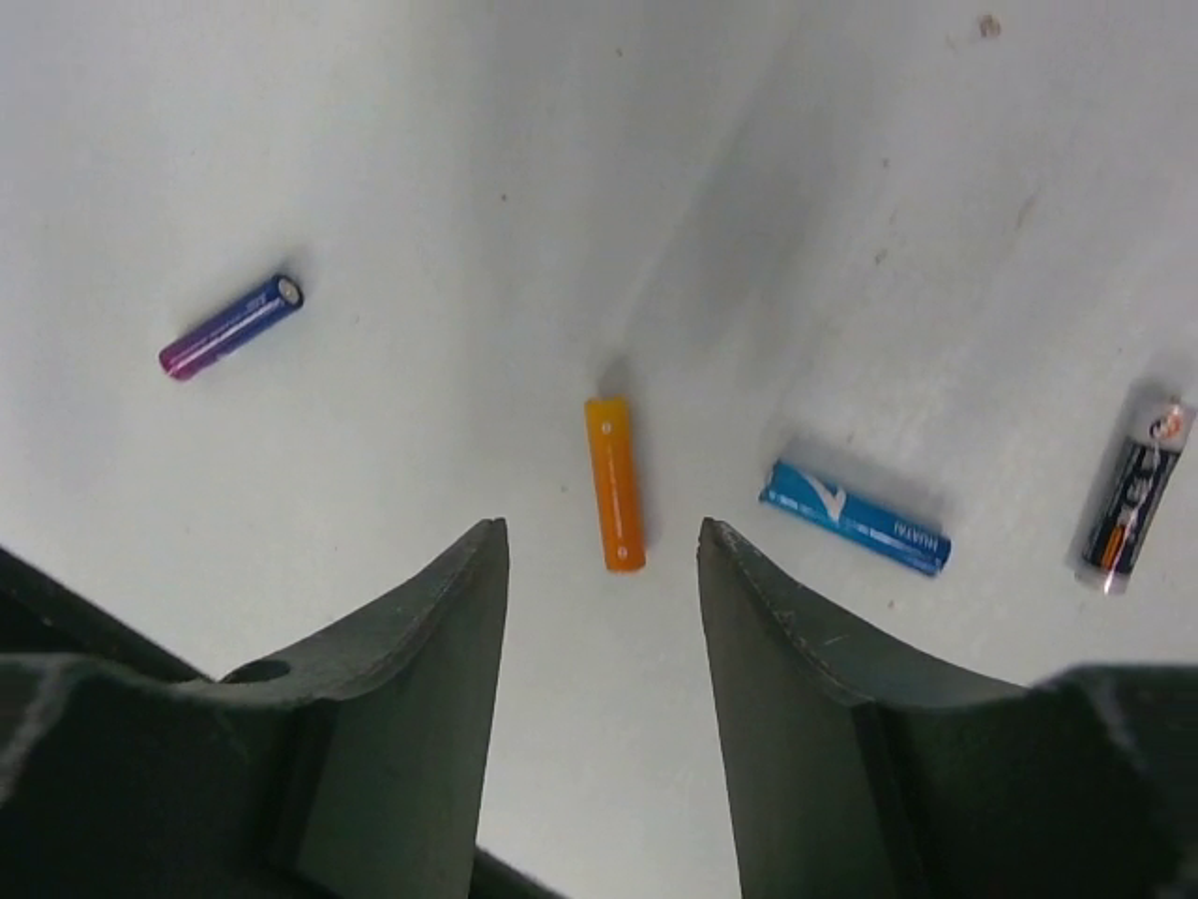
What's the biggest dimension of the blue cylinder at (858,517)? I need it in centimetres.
4.3 cm.
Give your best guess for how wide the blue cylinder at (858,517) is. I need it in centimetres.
1.1 cm.
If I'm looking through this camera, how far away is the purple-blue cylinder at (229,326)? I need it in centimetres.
18.6 cm.
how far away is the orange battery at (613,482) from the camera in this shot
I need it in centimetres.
17.5 cm.
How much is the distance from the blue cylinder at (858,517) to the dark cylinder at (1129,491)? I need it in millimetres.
54 mm.
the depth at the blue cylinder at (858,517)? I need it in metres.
0.164 m.
